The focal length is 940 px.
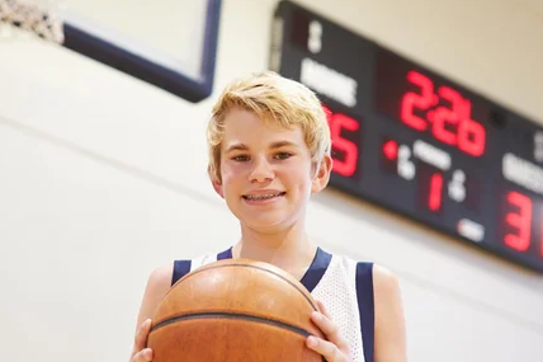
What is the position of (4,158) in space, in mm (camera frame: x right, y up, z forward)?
(-891, 76, 3138)

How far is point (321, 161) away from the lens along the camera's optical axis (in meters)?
1.89

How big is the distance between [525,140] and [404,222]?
95cm

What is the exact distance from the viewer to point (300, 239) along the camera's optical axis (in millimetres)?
1829

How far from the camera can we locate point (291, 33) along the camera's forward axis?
3966mm

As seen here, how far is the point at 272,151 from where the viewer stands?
1.75 meters

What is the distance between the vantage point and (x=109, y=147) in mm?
3385

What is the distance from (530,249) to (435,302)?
0.64 m

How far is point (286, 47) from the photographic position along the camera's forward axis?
392 cm

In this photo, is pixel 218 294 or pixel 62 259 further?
pixel 62 259

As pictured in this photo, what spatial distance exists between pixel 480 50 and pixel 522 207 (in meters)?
0.91

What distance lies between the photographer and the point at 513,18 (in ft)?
16.9

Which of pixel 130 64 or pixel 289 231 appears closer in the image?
pixel 289 231

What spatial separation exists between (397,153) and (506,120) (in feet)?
2.78

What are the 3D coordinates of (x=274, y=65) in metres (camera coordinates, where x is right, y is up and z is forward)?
(0.01, 0.48, 3.90)

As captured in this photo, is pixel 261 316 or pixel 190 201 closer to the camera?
pixel 261 316

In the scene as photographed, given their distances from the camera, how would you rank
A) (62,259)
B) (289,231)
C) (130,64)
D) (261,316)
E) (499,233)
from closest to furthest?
(261,316), (289,231), (130,64), (62,259), (499,233)

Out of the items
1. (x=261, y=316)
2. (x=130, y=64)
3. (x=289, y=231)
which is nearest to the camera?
(x=261, y=316)

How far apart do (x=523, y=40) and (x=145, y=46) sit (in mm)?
3005

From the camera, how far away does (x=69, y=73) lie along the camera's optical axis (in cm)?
339

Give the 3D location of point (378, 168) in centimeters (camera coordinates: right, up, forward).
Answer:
(46, 5, 401)

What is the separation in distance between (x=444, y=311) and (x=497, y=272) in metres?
0.44

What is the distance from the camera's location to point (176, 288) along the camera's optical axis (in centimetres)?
157
